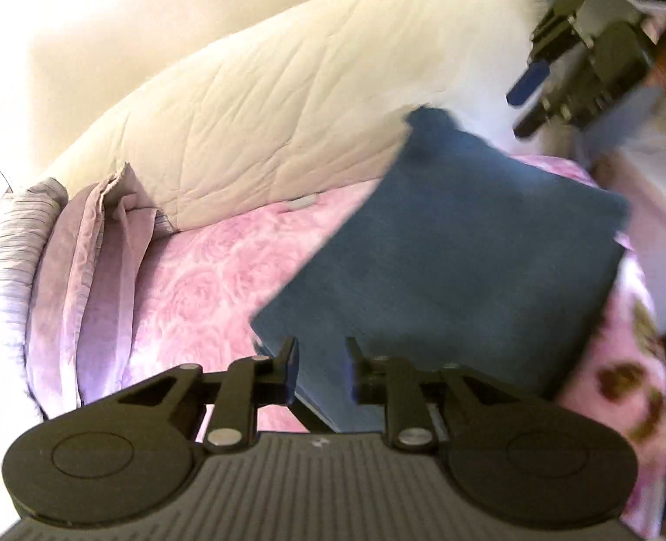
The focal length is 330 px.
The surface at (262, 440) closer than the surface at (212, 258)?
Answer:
Yes.
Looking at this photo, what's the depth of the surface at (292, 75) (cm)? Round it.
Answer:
About 33 cm.
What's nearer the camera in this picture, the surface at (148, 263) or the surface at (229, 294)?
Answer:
The surface at (229, 294) is closer.
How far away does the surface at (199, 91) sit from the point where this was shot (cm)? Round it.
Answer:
The surface at (199, 91) sits about 36 cm away.
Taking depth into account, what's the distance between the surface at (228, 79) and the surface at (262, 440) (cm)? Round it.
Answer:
The distance is about 41 cm.
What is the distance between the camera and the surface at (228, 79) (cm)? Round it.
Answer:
Approximately 34 cm.
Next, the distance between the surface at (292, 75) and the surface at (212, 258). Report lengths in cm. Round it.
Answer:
Best guess: 29 cm.
